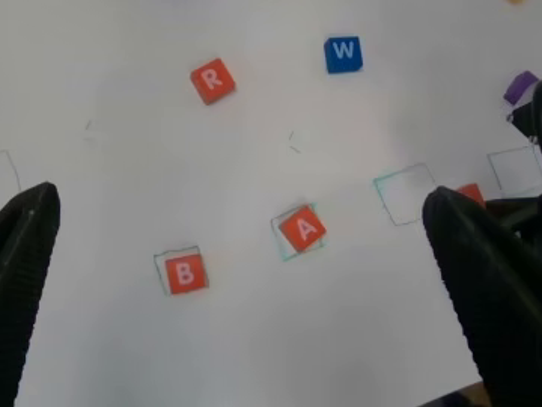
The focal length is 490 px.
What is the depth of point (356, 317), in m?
0.443
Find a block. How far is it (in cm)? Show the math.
Location: (214, 83)
Opposite edges: (203, 65), (222, 96)
Span in pixels = √((222 − 203)² + (96 − 65)²) = 36 px
True span ≈ 3.2 cm
Depth = focal length × true span ÷ span in pixels = 490 × 3.2 ÷ 36 = 43.6 cm
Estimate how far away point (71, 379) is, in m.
0.408
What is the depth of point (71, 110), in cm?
43.5
